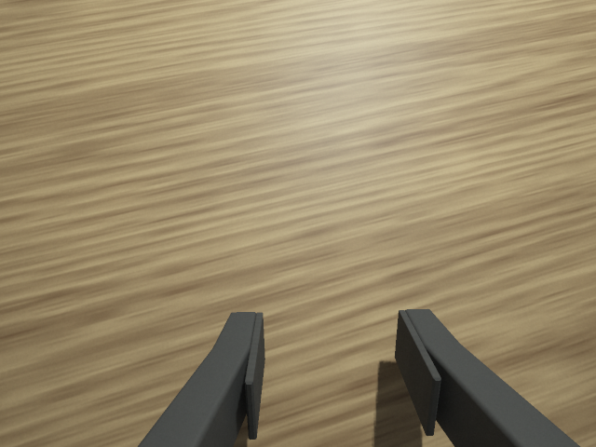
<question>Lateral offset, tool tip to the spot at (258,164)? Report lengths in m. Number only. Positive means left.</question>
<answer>0.023</answer>
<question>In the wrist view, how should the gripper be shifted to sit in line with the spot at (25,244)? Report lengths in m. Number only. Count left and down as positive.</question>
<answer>[0.096, -0.022]</answer>
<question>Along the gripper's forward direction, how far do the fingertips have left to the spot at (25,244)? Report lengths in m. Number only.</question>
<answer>0.018</answer>
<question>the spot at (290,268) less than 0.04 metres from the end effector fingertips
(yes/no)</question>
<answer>Yes.</answer>
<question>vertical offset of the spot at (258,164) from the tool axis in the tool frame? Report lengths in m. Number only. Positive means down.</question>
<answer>-0.044</answer>
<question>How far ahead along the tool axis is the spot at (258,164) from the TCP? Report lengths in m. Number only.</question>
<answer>0.040</answer>
